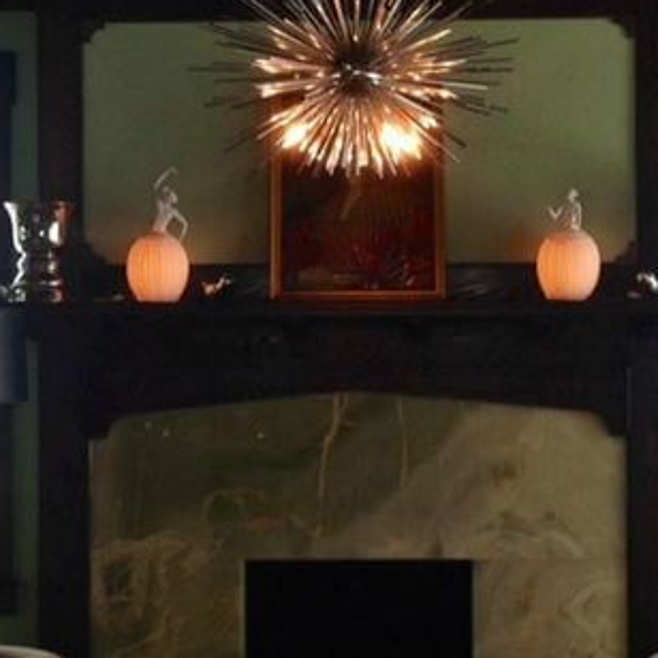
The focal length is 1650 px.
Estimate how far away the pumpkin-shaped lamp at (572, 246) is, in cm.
542.2
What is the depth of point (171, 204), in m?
5.559
